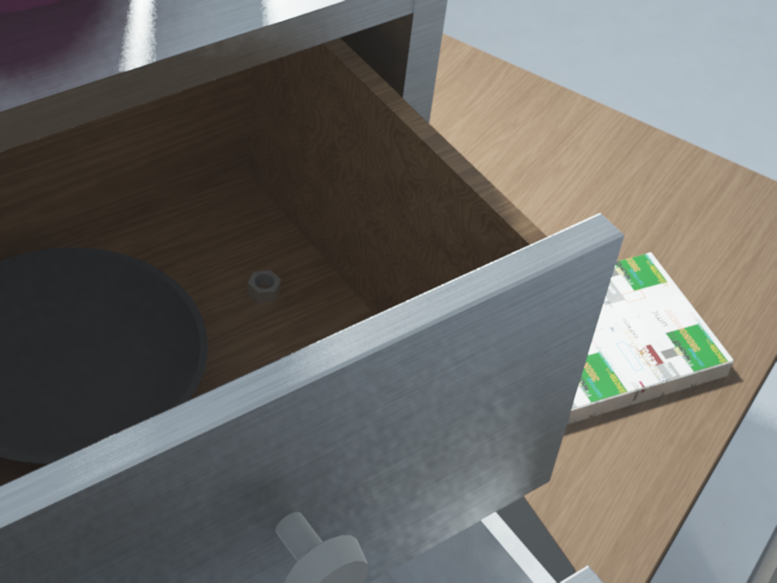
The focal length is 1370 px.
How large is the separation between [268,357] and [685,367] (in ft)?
2.395

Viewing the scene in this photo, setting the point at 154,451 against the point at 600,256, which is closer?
the point at 154,451

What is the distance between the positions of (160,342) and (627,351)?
0.744m

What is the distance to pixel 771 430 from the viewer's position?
2205 millimetres

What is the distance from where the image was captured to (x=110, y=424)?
53.8 centimetres

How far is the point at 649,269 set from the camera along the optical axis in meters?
1.315

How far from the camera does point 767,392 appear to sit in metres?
2.261

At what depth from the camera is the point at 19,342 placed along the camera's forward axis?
56.3 centimetres

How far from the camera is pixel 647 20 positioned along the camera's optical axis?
9.748ft

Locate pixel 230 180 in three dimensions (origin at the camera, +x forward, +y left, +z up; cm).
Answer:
(64.8, 7.5, 5.2)

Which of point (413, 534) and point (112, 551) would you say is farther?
point (413, 534)

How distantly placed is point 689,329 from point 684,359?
3.9cm

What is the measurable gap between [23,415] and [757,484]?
1762 millimetres

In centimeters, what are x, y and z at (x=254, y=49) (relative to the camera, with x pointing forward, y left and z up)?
(48.0, 4.7, 8.5)

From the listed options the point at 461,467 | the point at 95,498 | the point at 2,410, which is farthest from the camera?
the point at 2,410

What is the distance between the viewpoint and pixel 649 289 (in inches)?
51.01

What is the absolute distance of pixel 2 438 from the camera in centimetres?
52.4
